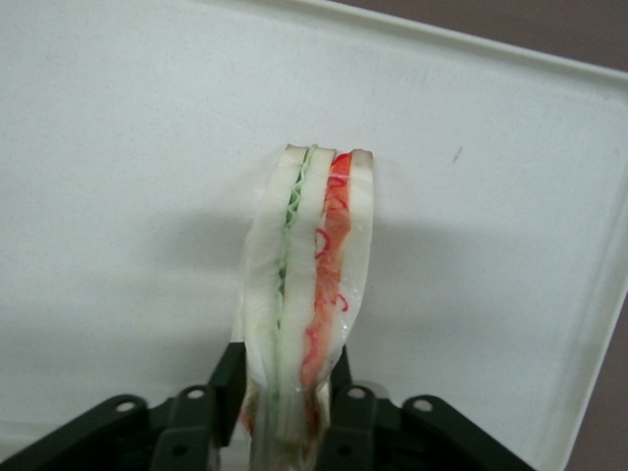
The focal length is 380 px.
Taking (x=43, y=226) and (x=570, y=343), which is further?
(x=570, y=343)

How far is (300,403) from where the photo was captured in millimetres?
138

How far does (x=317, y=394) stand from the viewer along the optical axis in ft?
0.457

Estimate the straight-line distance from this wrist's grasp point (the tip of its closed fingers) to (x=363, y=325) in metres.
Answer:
0.069

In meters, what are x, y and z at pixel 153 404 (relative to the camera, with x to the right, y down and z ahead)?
(-0.095, 0.096, 0.220)

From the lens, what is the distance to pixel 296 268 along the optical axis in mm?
153

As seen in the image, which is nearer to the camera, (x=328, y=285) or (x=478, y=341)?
(x=328, y=285)

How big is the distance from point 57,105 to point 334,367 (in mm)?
180

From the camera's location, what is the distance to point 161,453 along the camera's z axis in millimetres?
84

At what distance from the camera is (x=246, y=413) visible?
0.146 meters

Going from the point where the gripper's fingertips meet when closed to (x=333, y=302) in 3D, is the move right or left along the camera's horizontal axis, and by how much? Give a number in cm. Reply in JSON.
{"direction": "right", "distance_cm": 1.9}

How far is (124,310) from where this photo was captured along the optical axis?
0.208 metres

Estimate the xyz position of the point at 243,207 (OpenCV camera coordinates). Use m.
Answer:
(-0.039, -0.017, 0.201)

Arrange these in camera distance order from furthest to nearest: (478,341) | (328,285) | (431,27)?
(478,341) → (431,27) → (328,285)

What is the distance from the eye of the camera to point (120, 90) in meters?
0.185

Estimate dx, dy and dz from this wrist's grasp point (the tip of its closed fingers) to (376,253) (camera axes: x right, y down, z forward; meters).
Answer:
(0.045, -0.045, 0.049)

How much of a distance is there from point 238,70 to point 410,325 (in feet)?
0.549

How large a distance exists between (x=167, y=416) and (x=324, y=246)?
82 mm

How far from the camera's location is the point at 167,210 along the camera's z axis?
19.9 centimetres

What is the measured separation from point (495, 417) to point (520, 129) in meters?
0.178

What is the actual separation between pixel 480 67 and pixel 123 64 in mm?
179

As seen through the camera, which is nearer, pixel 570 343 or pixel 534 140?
pixel 534 140

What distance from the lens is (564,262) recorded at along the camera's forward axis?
223 millimetres

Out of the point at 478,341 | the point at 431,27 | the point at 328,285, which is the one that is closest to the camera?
the point at 328,285

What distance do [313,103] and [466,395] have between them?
0.647ft

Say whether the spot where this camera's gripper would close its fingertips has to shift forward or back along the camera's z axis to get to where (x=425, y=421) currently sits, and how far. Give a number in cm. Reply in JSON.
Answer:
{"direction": "back", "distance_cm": 6.2}

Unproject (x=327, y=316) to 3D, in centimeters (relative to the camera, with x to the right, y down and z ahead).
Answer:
(0.4, 2.9, 14.6)
